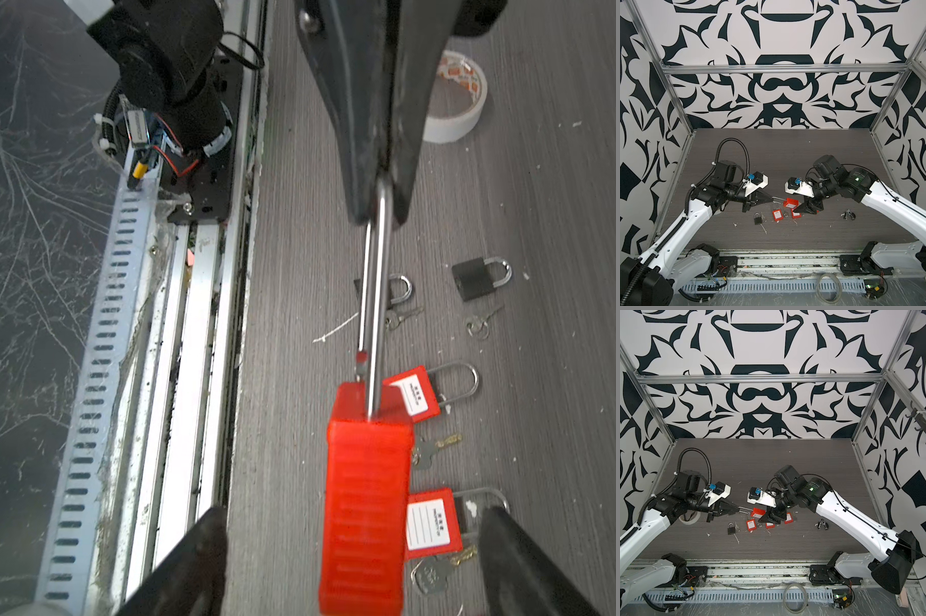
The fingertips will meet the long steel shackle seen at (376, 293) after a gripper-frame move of 0.006 metres to the right, 0.046 metres up and 0.028 metres forward.
